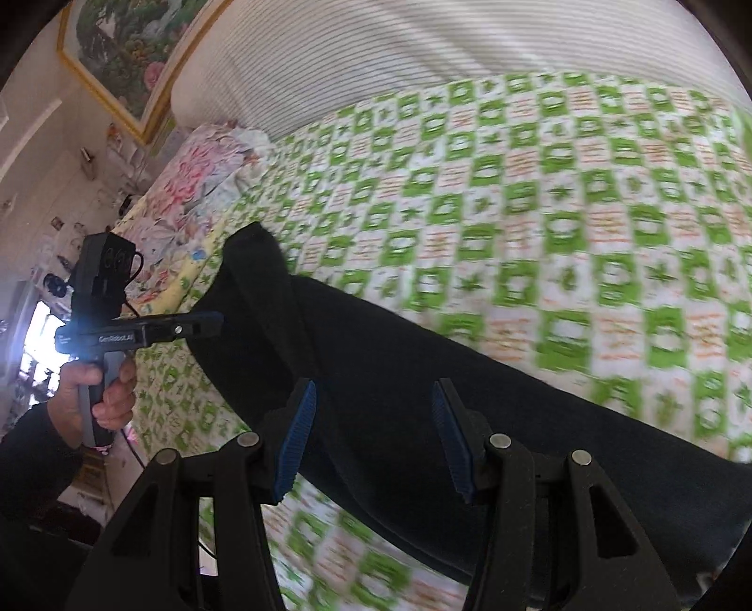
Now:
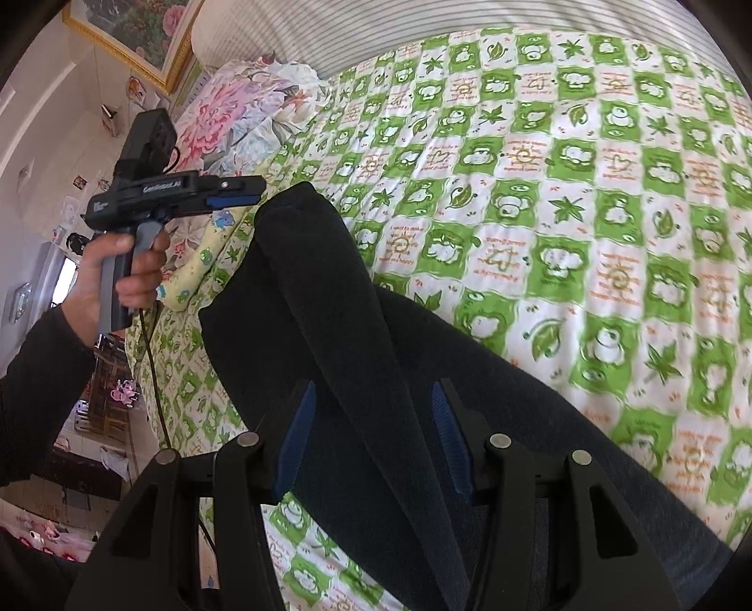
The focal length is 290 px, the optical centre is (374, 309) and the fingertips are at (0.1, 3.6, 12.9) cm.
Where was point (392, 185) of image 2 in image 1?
[311, 219]
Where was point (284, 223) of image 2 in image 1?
[242, 249]
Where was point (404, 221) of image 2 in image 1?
[315, 239]
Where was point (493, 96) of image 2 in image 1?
[379, 148]
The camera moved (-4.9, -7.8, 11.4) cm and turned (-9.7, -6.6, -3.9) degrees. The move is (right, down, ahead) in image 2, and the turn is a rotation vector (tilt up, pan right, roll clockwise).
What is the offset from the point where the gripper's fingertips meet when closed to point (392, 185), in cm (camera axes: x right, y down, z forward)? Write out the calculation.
Same point in image 1: (311, 219)
Lens distortion: too large to triangulate
Depth ≈ 24.4 cm
Right of the camera ≈ 1.6 cm
Down from the camera ≈ -11.2 cm
Offset = (right, down, depth) - fingertips = (1.6, -11.2, 24.4) - (0.1, 3.6, 12.9) = (1.5, -14.8, 11.5) cm
Between the fingers? no
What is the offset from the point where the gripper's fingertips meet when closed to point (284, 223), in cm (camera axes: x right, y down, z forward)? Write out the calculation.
Same point in image 1: (242, 249)
Lens distortion: too large to triangulate
Depth ≈ 25.1 cm
Right of the camera ≈ -8.3 cm
Down from the camera ≈ -8.0 cm
Offset = (right, down, depth) - fingertips = (-8.3, -8.0, 25.1) - (0.1, 3.6, 12.9) = (-8.4, -11.6, 12.2) cm
Between the fingers? no
